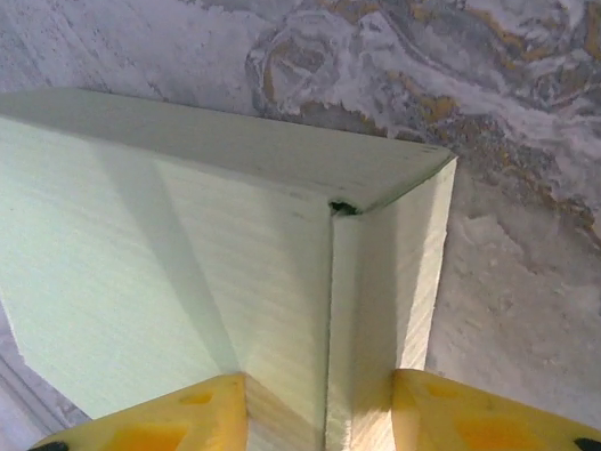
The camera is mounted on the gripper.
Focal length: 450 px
Prompt: I want to know how far the paper box at (167, 238) is from the camera. Reply in plain English.
Response: Its depth is about 9.2 cm.

Prompt: I'm wondering how far the paper box at (167, 238) is from the spot at (490, 401). Reply in plain English.
Response: Close to 6.8 cm.

Prompt: At what distance from the camera does the spot at (490, 401) appear? Reply in plain English.
Response: Roughly 7.4 cm from the viewpoint.

Prompt: The spot at (414, 11): less than 3.9 cm from camera? (Y/N)
Response: N.

Prompt: Depth estimate for the spot at (256, 216), please. Reply in plain English.
Response: Its depth is about 7.5 cm.

Prompt: Can you see whether the spot at (363, 79) or the spot at (171, 424) is farther from the camera? Reply in plain English.
Response: The spot at (363, 79).

Prompt: Distance of the spot at (241, 396) from the lens? Reply in plain English.
Response: Its depth is about 8.7 cm.

Prompt: How far is the spot at (565, 267) from where the picture was taken? Reply in plain English.
Response: Roughly 8.5 cm.

